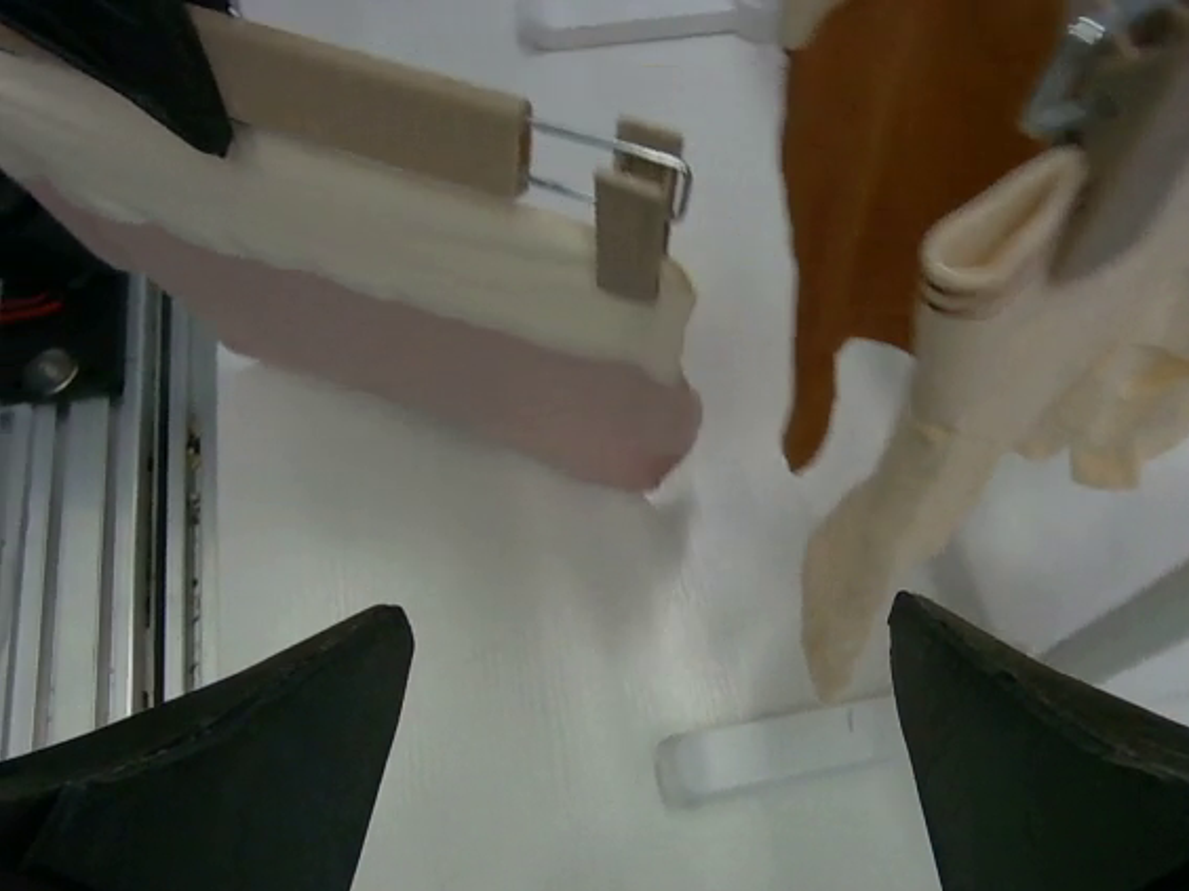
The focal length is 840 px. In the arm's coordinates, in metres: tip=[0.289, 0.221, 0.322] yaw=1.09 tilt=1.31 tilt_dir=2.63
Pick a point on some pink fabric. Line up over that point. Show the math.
Pink fabric: at (585, 416)
Where the gripper would land: (617, 798)
Gap right in the picture ≈ -0.019 m
Gap up in the picture ≈ 0.153 m
Picture right, in the arm's axes = (cos(yaw), sin(yaw)) = (cos(1.09), sin(1.09)) = (0.462, 0.887)
Picture up, in the arm's axes = (-sin(yaw), cos(yaw)) = (-0.887, 0.462)
Move = gap right · picture right + gap up · picture up = -0.019 · (0.462, 0.887) + 0.153 · (-0.887, 0.462) = (-0.144, 0.054) m
Target = tip + move = (0.289, 0.221) + (-0.144, 0.054) = (0.145, 0.275) m
Length of the move = √((-0.144)² + 0.054²) = 0.154 m
Lined up to begin with (within 0.02 m)? 0.154 ≥ 0.02, so no
